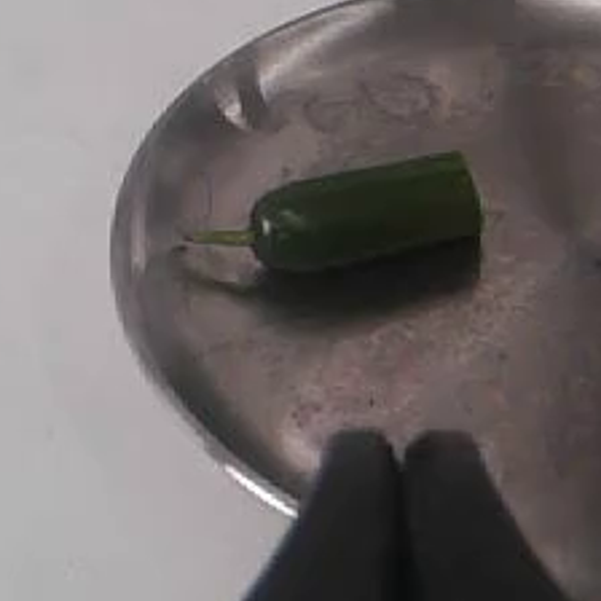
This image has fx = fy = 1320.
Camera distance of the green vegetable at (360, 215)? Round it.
36 cm.
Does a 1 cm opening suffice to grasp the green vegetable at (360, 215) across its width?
No.
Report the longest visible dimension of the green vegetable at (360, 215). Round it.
7 cm.
